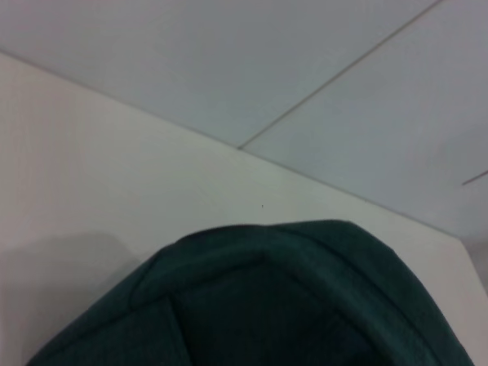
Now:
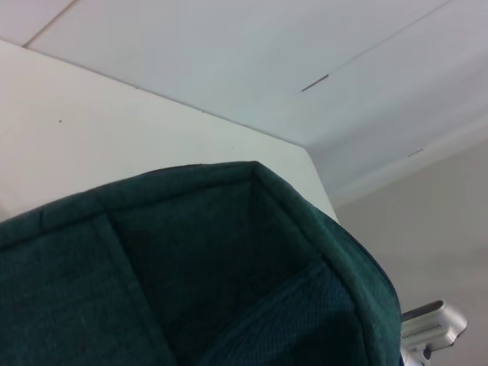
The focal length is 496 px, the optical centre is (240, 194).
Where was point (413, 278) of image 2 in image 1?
out of view
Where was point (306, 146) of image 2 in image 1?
[463, 238]
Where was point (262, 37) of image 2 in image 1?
[430, 138]
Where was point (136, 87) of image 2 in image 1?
[313, 179]
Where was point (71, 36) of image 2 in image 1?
[274, 139]
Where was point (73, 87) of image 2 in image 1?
[269, 179]
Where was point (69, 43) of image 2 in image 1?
[271, 145]
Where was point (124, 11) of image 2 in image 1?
[318, 121]
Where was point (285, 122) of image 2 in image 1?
[442, 214]
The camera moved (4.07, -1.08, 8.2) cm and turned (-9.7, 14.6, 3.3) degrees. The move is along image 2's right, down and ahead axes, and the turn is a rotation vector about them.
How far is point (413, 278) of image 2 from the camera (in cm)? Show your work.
In image 1: out of view, so can't triangulate
Estimated depth ≈ 159.0 cm
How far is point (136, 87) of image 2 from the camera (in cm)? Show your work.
In image 1: (313, 179)
Lens distortion: small
With the camera's turn undone = (313, 179) rotated by (9.7, -14.6, -3.3) degrees = (182, 93)
Disparity in x = 182 - 136 = 46 px
Pixels from centre = 182 - 240 = -58 px
Depth = (focal length · move right - pixels from centre · move ahead) / disparity = (496 · 4.07 - (-58) · 8.2) / 46 = (2018.72 - (-475.6)) / 46 = 2494.32 / 46 = 54.2 cm
